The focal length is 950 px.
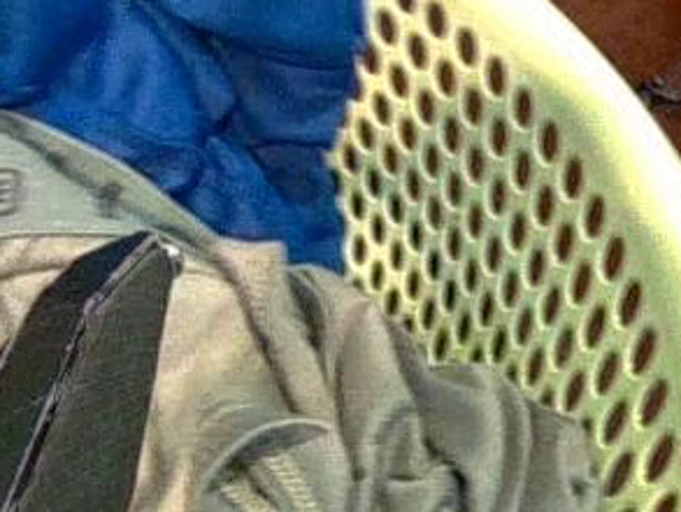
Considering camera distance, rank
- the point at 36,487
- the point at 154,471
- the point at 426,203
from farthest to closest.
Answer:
1. the point at 426,203
2. the point at 154,471
3. the point at 36,487

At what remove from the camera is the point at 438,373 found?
239 millimetres

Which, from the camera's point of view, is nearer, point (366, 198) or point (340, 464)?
point (340, 464)

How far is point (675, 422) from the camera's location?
189mm

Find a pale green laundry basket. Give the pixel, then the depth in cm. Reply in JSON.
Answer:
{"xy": [570, 245], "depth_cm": 23.2}

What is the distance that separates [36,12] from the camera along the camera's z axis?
21.8 cm

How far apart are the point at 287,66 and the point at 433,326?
83mm

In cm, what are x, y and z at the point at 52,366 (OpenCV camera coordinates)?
(-2.4, 0.9, 8.4)

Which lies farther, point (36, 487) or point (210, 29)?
point (210, 29)

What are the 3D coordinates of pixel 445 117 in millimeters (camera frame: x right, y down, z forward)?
(28, -37, 250)

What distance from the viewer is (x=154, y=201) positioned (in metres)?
0.237

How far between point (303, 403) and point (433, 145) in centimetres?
7.9

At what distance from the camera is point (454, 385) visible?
23.3 cm

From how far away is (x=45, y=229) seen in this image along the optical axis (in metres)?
0.222

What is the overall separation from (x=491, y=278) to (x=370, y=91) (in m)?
0.062

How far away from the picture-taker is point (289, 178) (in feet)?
0.901

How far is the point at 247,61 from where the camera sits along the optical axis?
0.256 metres

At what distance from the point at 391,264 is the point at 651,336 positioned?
0.303 ft
